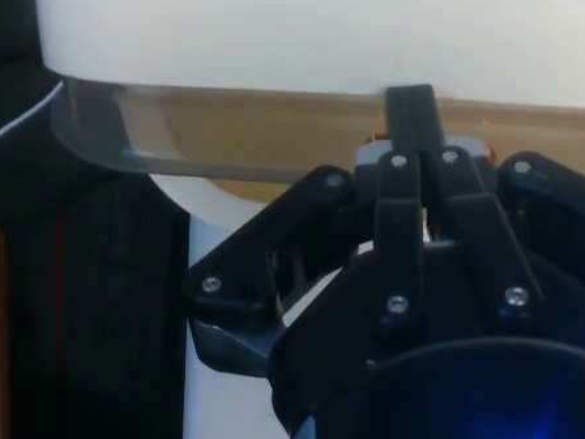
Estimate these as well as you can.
### Guess how far pixel (26,265) is from the lens.
[a] 1.65 meters
[b] 2.42 meters
[a]

### Note to self: check how much farther pixel (123,357) is from the camera than pixel (13,130).
[a] 0.51 meters
[b] 0.78 meters
[a]

### what is distance of pixel (67,211) to the camera
[a] 1.57 meters
[b] 0.77 meters
[a]

### From this vantage point, how far off is pixel (505,260)?
[a] 0.28 meters
[b] 0.15 meters
[c] 0.52 meters
[d] 0.08 meters
[b]

### What's the distance to pixel (65,231) from the camera position?
[a] 1.59 meters
[b] 2.29 meters
[c] 1.10 meters
[a]

